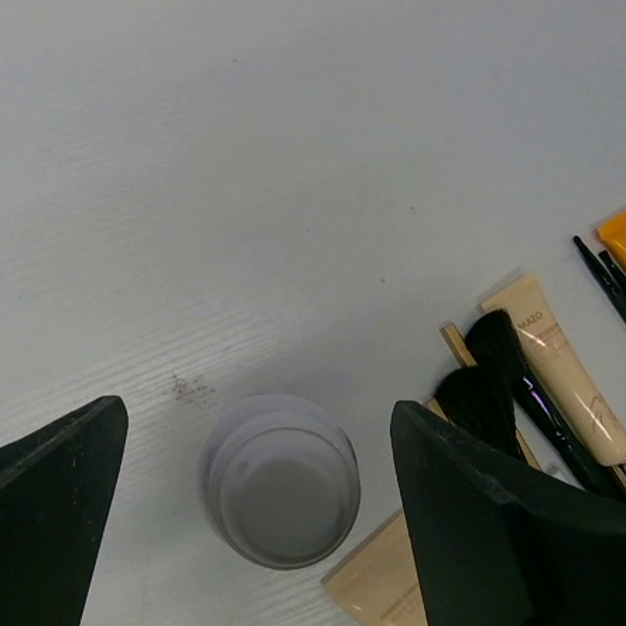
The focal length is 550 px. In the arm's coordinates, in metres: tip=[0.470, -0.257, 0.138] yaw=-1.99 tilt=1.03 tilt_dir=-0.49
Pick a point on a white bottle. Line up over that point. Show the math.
White bottle: at (281, 495)
Spot straight below the gripper: (257, 410)
Offset right in the image ≈ 0.002 m
Offset up in the image ≈ -0.018 m
Image right, in the arm's axes = (cos(yaw), sin(yaw)) = (cos(-1.99), sin(-1.99)) = (-0.407, -0.913)
Image up, in the arm's axes = (-sin(yaw), cos(yaw)) = (0.913, -0.407)
Move = offset right × image right + offset up × image up = 0.002 × (-0.407, -0.913) + (-0.018) × (0.913, -0.407) = (-0.017, 0.005) m
Target = tip + move = (0.470, -0.257) + (-0.017, 0.005) = (0.453, -0.252) m
Distance to move = √((-0.017)² + 0.005²) = 0.018 m
Already lined up (within 0.02 m)? 0.018 < 0.02, so yes
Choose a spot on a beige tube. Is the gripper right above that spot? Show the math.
Beige tube: at (390, 601)
Spot straight below the gripper: (257, 410)
Offset right in the image ≈ 0.069 m
Offset up in the image ≈ -0.081 m
Image right, in the arm's axes = (cos(yaw), sin(yaw)) = (cos(-1.99), sin(-1.99)) = (-0.407, -0.913)
Image up, in the arm's axes = (-sin(yaw), cos(yaw)) = (0.913, -0.407)
Move = offset right × image right + offset up × image up = 0.069 × (-0.407, -0.913) + (-0.081) × (0.913, -0.407) = (-0.102, -0.030) m
Target = tip + move = (0.470, -0.257) + (-0.102, -0.030) = (0.368, -0.287) m
Distance to move = √((-0.102)² + (-0.030)²) = 0.106 m
Lined up (within 0.02 m)? 0.106 ≥ 0.02, so no
